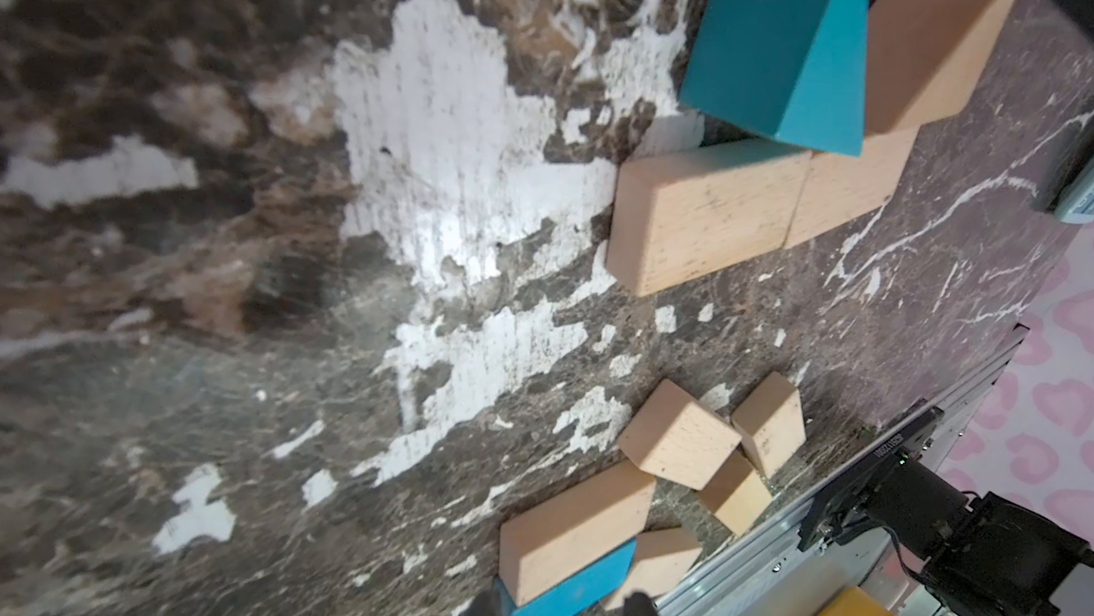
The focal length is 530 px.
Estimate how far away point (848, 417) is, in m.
0.362
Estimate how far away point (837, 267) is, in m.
0.228
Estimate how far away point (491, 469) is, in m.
0.160
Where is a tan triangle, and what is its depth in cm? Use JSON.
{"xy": [938, 12], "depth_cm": 14.2}
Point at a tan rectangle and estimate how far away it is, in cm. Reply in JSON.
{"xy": [561, 535], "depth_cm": 17.7}
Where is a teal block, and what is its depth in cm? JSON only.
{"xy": [777, 71], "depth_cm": 10.9}
